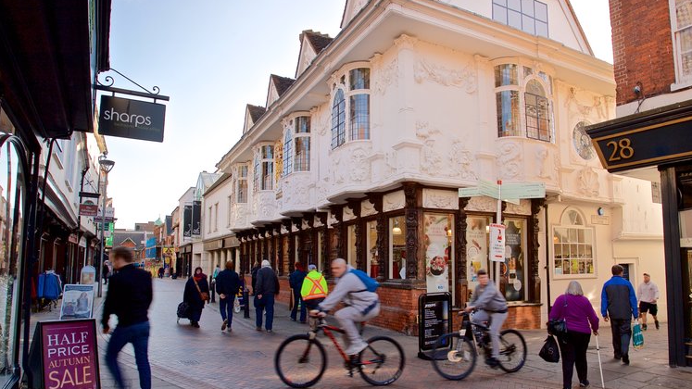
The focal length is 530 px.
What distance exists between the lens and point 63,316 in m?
11.8

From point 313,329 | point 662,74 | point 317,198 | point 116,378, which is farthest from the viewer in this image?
point 317,198

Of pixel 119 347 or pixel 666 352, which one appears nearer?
pixel 119 347

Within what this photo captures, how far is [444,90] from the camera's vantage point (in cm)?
1339

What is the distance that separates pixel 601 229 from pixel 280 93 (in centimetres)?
1477

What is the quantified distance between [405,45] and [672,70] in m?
6.06

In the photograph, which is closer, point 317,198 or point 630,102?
point 630,102

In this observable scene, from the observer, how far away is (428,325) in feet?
31.0

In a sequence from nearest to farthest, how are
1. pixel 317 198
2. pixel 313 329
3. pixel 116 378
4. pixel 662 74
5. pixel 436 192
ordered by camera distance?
pixel 116 378
pixel 313 329
pixel 662 74
pixel 436 192
pixel 317 198

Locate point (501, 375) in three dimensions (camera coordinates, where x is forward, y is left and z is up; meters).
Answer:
(8.23, -2.45, -2.84)

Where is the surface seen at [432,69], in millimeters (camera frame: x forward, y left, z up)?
(13285, -2185, 3173)

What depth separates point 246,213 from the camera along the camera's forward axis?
90.7 ft

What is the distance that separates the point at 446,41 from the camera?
521 inches

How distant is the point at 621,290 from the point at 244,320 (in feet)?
34.7

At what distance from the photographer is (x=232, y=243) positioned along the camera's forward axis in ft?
111

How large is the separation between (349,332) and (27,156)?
175 inches

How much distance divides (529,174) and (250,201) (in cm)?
1648

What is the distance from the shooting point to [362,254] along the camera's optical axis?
49.8ft

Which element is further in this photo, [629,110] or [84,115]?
[629,110]

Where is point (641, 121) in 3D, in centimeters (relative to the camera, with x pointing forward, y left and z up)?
(864, -499, 123)

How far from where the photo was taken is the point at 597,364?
8.93 metres

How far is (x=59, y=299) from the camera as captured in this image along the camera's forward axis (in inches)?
937

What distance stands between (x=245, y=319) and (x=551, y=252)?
9238 mm
